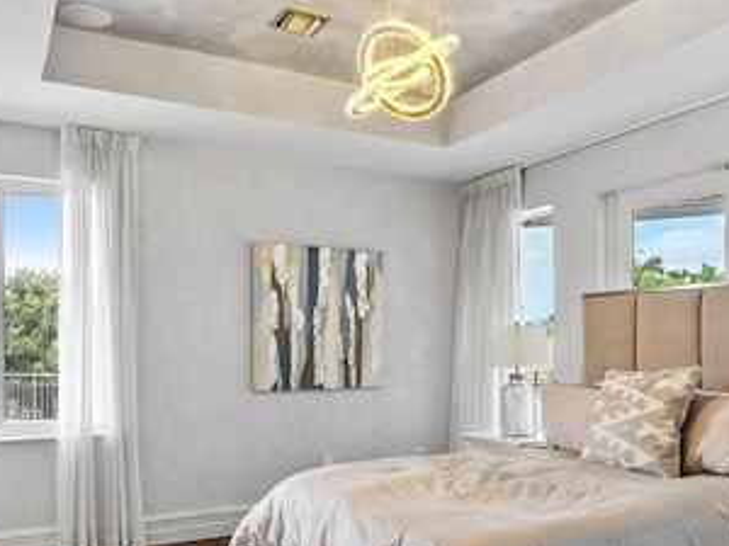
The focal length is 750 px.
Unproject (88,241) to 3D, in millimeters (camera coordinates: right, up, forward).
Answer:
(-1641, 171, 4597)

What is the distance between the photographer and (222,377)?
504 cm

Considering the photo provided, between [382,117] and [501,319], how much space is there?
1.68 meters

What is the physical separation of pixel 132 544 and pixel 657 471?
3119mm

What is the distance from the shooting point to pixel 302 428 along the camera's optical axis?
208 inches

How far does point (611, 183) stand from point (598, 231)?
30 centimetres

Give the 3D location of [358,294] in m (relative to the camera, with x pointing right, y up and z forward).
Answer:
(-0.04, -0.18, 5.52)

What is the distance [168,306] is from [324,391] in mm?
1260

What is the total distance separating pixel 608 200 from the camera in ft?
15.7

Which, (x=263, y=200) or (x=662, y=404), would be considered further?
(x=263, y=200)

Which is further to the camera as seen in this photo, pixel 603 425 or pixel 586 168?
pixel 586 168

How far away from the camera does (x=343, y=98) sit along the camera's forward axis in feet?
15.6

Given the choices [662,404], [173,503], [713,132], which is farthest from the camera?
[173,503]

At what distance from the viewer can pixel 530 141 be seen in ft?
16.0

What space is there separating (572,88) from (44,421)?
3.61 m

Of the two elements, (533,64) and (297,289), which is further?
(297,289)

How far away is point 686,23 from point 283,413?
135 inches

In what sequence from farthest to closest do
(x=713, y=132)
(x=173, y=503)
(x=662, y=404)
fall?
(x=173, y=503) > (x=713, y=132) > (x=662, y=404)

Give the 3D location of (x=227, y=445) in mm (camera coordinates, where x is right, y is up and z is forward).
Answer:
(-923, -1174, 5006)

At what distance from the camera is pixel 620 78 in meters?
3.77

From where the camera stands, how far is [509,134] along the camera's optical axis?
4.71m

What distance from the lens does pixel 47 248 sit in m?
4.70

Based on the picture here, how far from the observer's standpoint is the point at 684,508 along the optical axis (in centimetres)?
239
